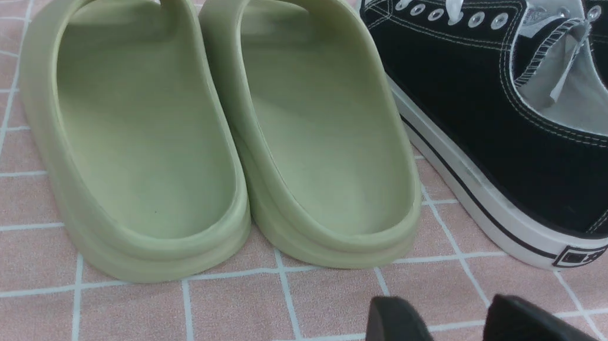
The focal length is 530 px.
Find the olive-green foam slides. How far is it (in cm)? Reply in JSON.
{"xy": [145, 136], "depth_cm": 31.9}
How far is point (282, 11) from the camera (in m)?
0.37
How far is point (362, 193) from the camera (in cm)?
31.3
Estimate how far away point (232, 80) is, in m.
0.30
